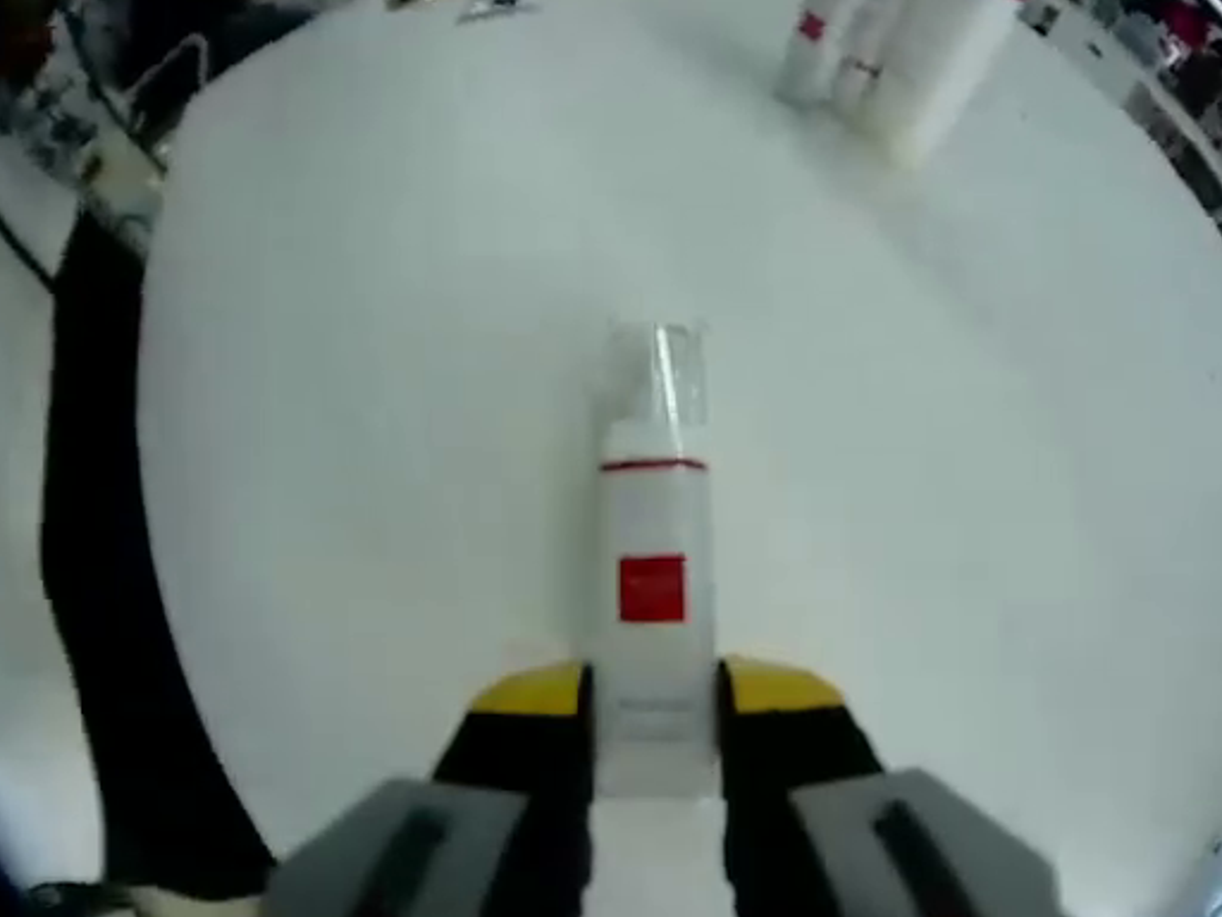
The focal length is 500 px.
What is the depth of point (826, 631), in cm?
13.8
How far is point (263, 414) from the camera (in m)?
0.147
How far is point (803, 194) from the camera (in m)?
0.196
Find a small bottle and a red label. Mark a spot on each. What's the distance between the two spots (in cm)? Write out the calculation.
Small bottle: at (657, 648), depth: about 10.2 cm
Red label: at (650, 583), depth: about 10.7 cm
Gap across the image: about 1.4 cm
Depth gap = 10.7 - 10.2 = 0.5 cm
Distance = sqrt(gap across the image^2 + depth gap^2) = sqrt(1.4^2 + 0.5^2) = 1.5 cm
